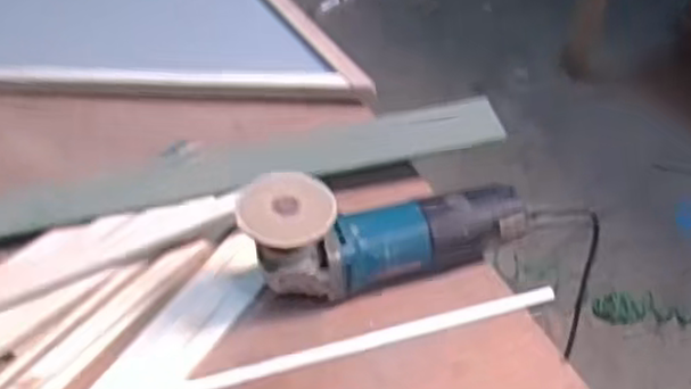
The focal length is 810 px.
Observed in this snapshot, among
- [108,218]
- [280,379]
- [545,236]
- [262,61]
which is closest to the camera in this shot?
[280,379]

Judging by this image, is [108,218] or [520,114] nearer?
[108,218]

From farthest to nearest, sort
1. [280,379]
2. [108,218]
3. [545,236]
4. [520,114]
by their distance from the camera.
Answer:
1. [520,114]
2. [545,236]
3. [108,218]
4. [280,379]

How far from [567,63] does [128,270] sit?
6.149ft

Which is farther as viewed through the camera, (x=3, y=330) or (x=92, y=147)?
(x=92, y=147)

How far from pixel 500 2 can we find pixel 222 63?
5.662ft

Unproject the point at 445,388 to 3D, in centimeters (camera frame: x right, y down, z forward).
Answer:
(8.4, 16.3, 67.1)

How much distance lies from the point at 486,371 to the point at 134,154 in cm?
44.1

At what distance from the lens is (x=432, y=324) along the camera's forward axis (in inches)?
28.50

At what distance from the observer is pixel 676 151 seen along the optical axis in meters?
2.144

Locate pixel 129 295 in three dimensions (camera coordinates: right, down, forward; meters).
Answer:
(-0.191, 0.090, 0.722)

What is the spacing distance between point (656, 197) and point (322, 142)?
4.957ft

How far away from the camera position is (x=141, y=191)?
0.852 meters

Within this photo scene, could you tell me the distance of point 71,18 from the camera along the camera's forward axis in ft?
3.362

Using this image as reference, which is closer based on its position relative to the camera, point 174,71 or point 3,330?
point 3,330

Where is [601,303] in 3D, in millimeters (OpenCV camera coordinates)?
(566, 240, 1761)

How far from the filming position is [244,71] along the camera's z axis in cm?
95.4

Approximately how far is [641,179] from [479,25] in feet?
2.264

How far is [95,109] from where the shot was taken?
2.998 ft

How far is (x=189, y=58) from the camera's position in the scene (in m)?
0.979

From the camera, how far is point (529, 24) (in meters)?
2.439

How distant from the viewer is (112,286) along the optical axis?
0.725 m

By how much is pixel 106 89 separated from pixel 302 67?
22.5 cm
